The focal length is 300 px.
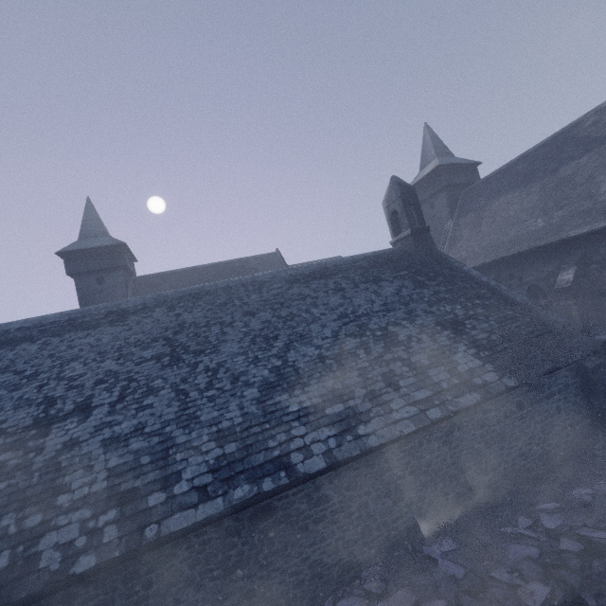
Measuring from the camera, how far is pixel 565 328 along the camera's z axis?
1130cm

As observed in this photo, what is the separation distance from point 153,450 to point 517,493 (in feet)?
32.7

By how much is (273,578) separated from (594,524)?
733 centimetres

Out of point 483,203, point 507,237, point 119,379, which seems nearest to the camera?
point 119,379

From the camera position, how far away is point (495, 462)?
8.98 meters

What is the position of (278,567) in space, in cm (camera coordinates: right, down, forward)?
(-54, 596, 683)

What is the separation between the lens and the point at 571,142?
16266 millimetres

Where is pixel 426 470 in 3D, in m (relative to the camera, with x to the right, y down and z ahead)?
(3.37, 4.56, 8.27)

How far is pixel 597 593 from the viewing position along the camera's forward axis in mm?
5184

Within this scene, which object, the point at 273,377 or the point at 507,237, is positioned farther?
the point at 507,237

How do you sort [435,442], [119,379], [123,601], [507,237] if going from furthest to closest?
[507,237]
[119,379]
[435,442]
[123,601]

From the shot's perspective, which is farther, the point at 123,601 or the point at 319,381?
the point at 319,381

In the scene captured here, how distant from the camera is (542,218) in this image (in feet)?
52.6

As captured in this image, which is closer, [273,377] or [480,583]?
[480,583]

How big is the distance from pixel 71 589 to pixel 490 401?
433 inches

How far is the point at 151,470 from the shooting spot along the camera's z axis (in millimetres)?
7141

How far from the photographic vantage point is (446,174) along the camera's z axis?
76.7 ft

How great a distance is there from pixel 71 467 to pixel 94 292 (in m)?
18.1

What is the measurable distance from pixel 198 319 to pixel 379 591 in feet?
31.3

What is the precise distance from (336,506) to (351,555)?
1211 millimetres

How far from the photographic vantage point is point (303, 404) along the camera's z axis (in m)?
8.66

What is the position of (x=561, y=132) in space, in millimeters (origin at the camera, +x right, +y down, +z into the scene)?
(14650, -9704, 17203)

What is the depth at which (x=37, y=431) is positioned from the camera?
7.90m
